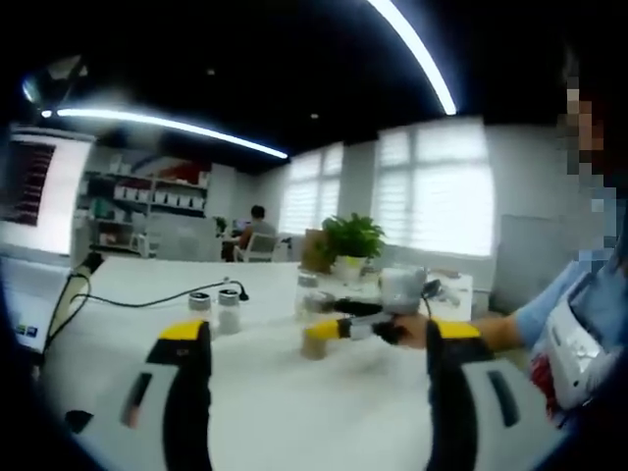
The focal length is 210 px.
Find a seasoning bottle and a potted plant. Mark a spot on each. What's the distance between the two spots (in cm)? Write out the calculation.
Seasoning bottle: pixel (228, 296), depth ≈ 37.1 cm
Potted plant: pixel (354, 242), depth ≈ 108.0 cm
Offset across the image ≈ 38.0 cm
Depth offset = 108.0 - 37.1 = 70.9 cm
Total distance = √(offset across the image² + depth offset²) = √(38.0² + 70.9²) = 80.4 cm
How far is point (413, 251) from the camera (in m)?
2.421
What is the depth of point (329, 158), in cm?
368.7
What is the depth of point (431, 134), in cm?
228.9
